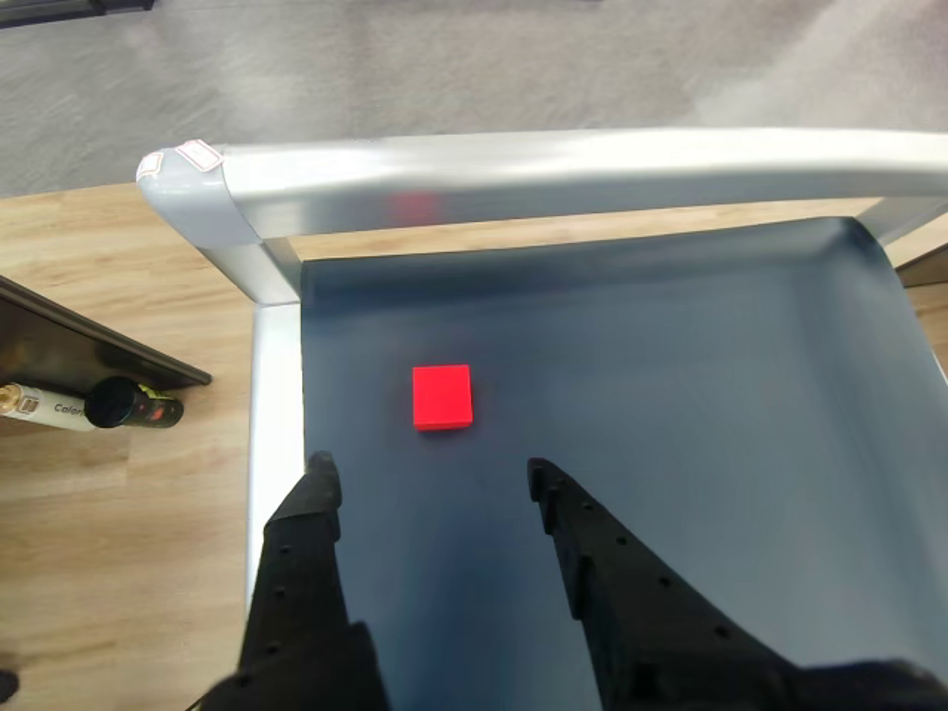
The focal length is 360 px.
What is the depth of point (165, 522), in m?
0.85
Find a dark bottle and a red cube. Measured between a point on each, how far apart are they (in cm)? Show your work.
Dark bottle: pixel (126, 405), depth ≈ 76.3 cm
Red cube: pixel (442, 397), depth ≈ 18.9 cm
Difference in the image plane ≈ 70.3 cm
Depth difference = 76.3 - 18.9 = 57.4 cm
Total distance = √(difference in the image plane² + depth difference²) = √(70.3² + 57.4²) = 90.8 cm
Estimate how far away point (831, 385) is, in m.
0.25
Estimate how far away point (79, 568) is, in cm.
80.6
